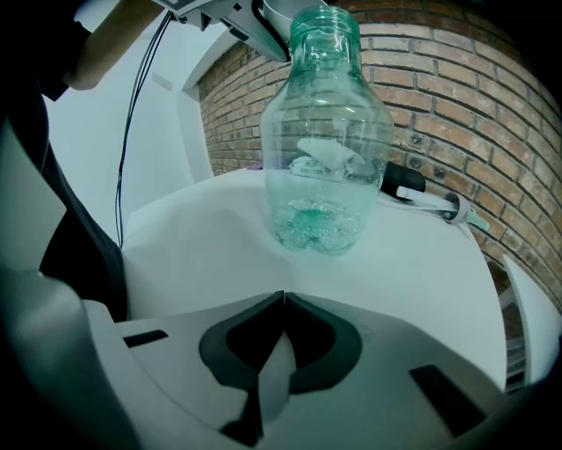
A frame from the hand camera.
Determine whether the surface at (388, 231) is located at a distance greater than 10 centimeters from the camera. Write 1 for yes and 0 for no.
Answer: 1
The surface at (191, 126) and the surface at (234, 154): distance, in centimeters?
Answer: Around 61.7 centimeters
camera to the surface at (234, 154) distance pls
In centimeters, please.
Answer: Around 76.0 centimeters
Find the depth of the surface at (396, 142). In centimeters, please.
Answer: Around 25.7 centimeters
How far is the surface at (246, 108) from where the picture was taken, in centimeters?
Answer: Around 51.8 centimeters
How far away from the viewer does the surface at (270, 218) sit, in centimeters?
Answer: Around 20.4 centimeters
